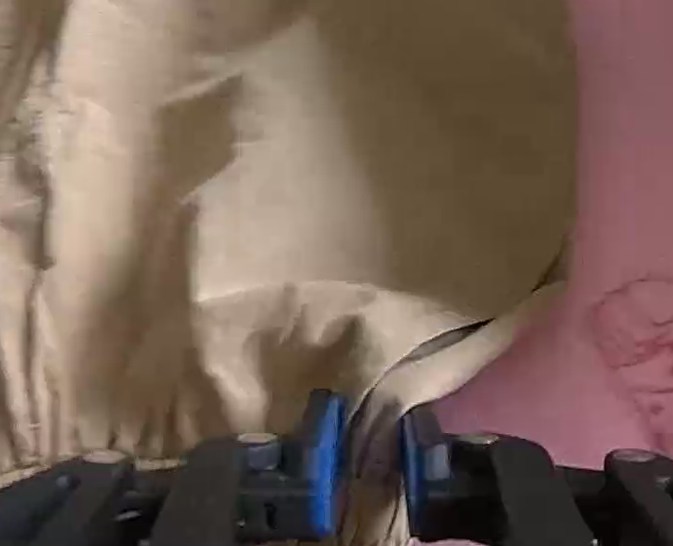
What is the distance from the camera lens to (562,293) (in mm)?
200

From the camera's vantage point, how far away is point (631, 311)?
19.1 centimetres

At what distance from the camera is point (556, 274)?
19.9 centimetres

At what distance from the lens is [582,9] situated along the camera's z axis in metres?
0.223

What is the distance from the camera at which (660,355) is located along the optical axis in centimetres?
18.3

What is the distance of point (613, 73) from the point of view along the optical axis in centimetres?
21.4

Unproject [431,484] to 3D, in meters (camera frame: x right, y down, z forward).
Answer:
(0.013, 0.029, 0.093)

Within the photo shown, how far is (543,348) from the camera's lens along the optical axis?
20.0 cm

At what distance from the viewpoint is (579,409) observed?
7.47 inches

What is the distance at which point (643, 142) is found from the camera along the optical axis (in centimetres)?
20.4

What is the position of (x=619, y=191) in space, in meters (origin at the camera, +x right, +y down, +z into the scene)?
(0.086, -0.025, 0.204)
